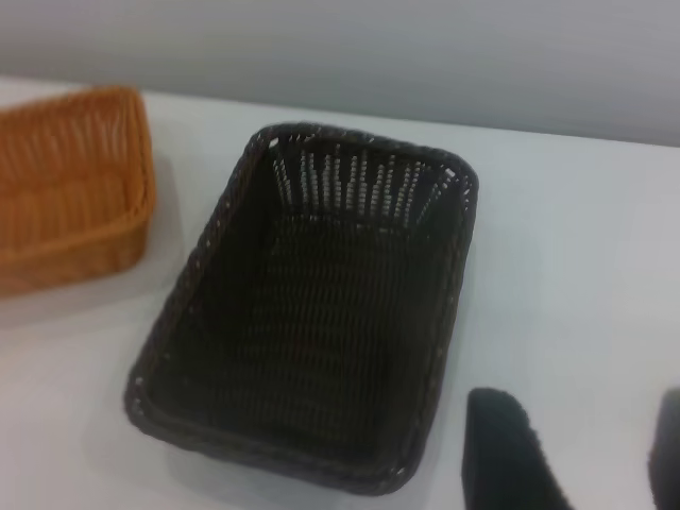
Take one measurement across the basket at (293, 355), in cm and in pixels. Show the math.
Real size ≈ 20.4 cm
Opposite edges: (184, 267), (450, 335)
Size in pixels = √((450 − 184)² + (335 − 267)²) = 275 px
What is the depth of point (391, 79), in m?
0.756
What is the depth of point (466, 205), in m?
0.531
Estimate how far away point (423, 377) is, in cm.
43.7
